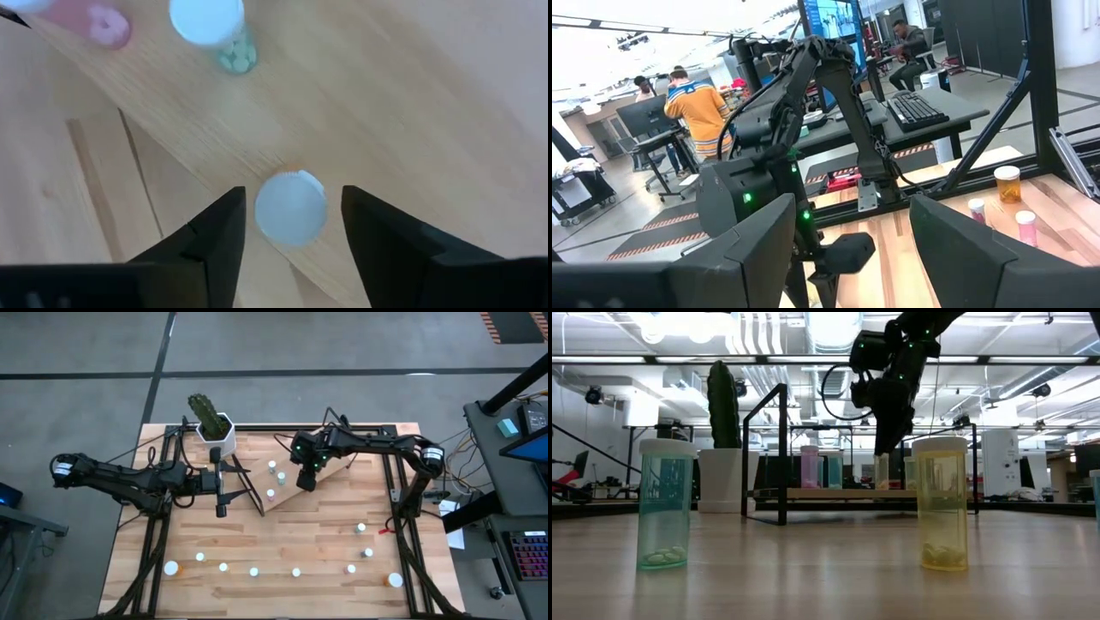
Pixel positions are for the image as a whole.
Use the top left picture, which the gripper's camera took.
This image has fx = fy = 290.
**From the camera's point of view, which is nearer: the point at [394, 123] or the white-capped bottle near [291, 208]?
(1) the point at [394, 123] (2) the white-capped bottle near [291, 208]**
2

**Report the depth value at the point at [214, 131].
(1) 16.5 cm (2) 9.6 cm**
1

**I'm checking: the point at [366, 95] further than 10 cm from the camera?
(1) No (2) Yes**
2

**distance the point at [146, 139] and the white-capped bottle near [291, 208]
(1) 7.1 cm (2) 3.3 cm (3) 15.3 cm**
3

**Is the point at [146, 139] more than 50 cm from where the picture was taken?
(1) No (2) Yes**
1

